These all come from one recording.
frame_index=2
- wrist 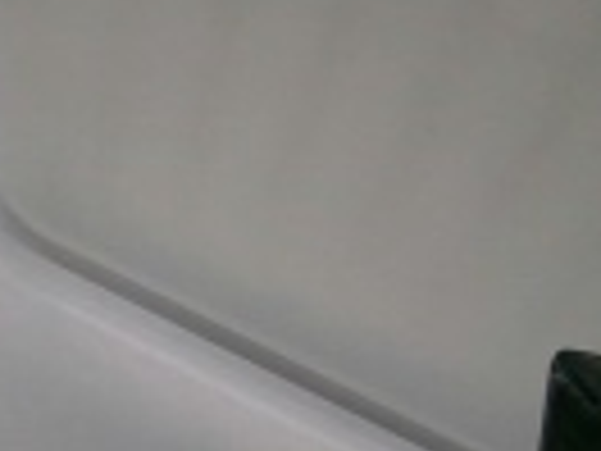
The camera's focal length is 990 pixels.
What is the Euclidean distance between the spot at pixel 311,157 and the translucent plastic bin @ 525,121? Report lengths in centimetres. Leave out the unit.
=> 3.0
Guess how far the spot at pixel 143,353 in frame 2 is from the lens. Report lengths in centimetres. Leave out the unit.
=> 17.9
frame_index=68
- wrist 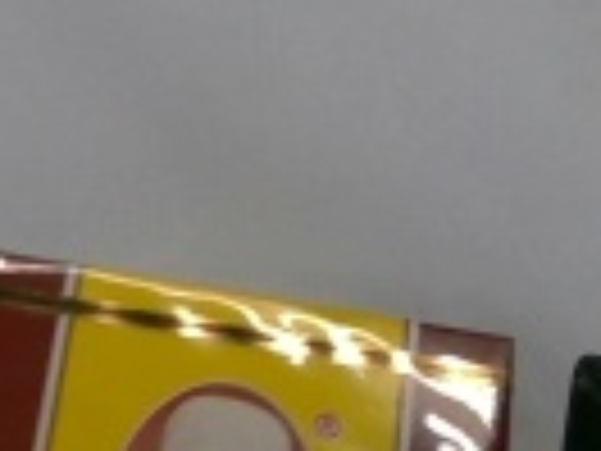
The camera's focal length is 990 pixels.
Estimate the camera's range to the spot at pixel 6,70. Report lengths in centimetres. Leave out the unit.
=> 13.8
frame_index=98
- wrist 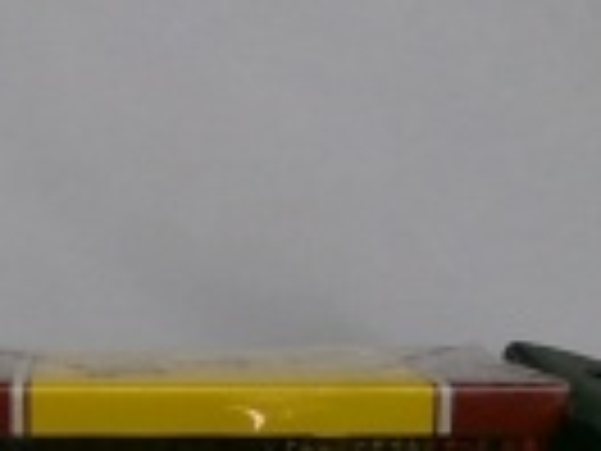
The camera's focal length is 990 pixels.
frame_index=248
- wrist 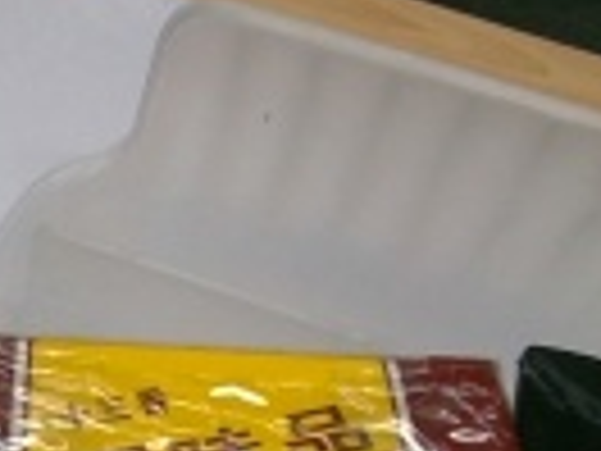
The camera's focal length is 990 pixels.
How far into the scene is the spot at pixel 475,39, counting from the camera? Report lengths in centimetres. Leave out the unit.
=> 40.7
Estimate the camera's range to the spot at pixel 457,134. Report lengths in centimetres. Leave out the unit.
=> 20.4
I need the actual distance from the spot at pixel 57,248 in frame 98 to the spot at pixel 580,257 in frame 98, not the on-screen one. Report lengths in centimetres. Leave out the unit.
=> 9.8
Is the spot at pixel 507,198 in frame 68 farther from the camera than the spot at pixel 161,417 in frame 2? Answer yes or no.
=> No
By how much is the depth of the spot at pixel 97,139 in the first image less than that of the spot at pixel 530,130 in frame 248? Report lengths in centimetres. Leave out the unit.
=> 4.3
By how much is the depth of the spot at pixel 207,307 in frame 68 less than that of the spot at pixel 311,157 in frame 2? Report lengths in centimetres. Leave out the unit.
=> 4.1
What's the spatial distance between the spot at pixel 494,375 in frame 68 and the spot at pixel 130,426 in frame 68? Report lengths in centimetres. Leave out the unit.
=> 3.9
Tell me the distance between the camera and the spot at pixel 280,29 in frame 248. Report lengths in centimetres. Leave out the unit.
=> 19.7
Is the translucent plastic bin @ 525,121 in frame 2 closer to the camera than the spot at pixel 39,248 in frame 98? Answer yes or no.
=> Yes
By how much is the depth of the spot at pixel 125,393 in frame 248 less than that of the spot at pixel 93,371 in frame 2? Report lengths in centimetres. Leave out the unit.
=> 9.0
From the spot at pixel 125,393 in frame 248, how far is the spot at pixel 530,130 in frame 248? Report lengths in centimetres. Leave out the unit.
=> 13.4
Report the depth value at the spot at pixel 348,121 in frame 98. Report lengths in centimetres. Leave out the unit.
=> 20.4
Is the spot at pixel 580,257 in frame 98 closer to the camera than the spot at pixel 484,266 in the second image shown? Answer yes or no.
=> No
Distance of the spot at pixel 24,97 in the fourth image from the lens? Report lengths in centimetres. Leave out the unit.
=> 30.3
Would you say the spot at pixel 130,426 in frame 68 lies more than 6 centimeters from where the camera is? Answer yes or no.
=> Yes
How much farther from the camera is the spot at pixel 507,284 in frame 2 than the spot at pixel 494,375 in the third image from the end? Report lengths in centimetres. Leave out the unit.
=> 4.1
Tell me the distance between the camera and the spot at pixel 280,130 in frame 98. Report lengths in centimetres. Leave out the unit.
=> 20.1
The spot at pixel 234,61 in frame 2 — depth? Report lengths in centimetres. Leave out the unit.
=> 13.9
